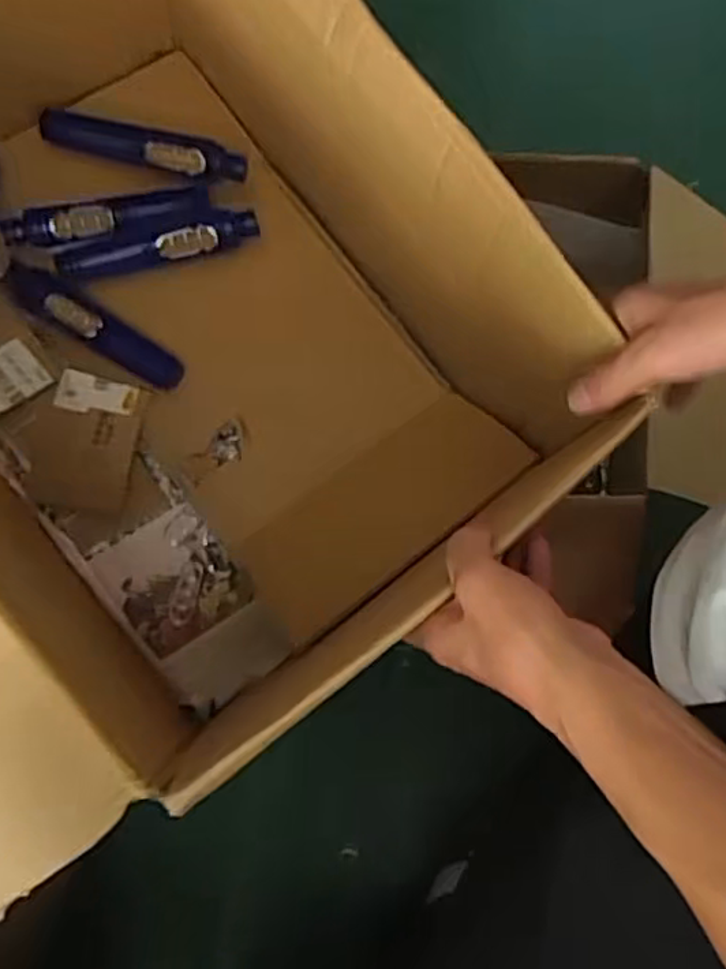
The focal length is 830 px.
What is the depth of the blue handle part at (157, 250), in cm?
74.2
